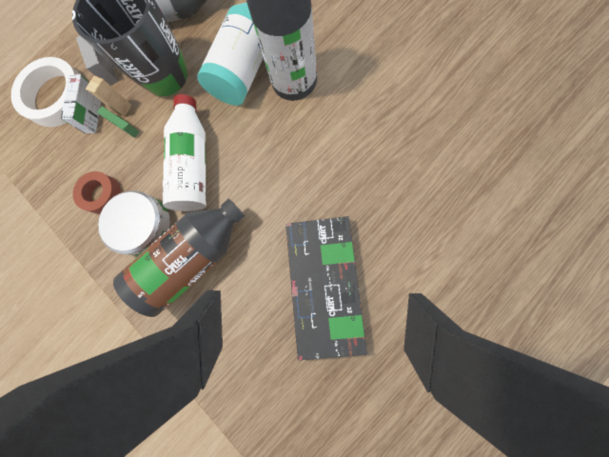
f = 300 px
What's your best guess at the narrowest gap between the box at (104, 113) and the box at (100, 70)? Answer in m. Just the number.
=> 0.05
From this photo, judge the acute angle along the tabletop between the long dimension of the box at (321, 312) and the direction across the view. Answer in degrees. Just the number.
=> 84
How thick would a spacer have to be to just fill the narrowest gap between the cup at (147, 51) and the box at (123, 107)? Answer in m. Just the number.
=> 0.02
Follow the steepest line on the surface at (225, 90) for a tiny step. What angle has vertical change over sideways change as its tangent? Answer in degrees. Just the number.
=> 90
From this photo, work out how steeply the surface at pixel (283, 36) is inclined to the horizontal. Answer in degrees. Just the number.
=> 90
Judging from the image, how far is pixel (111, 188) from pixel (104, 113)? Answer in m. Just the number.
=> 0.11
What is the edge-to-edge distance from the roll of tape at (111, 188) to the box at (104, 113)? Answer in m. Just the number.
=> 0.07
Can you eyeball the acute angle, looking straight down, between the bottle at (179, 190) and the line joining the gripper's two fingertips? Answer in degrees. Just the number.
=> 85
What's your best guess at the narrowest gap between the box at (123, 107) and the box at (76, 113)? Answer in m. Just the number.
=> 0.03
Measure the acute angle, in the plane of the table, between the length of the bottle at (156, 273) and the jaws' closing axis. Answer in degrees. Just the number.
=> 43
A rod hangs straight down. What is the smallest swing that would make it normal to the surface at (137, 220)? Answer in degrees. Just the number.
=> 0
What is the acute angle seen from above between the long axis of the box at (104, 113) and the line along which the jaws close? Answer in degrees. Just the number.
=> 33
